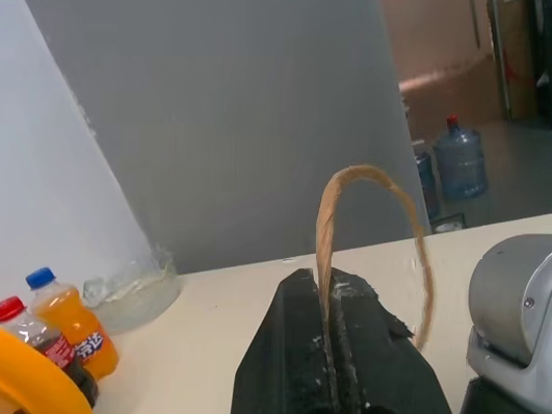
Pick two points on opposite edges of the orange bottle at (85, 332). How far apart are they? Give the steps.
True span ≈ 15.6 cm
Opposite edges: (30, 275), (116, 365)
Span in the image = √((116 − 30)² + (365 − 275)²) = 124 px
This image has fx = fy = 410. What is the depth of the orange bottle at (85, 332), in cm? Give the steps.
Distance from the camera = focal length × true span ÷ span in the image = 410 × 15.6 ÷ 124 = 51.6 cm
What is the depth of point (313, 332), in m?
0.07
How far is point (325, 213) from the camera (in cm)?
9.5
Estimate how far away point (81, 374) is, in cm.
45.8
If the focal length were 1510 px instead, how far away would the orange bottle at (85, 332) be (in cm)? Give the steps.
Distance from the camera = focal length × true span ÷ span in the image = 1510 × 15.6 ÷ 124 = 190.0 cm
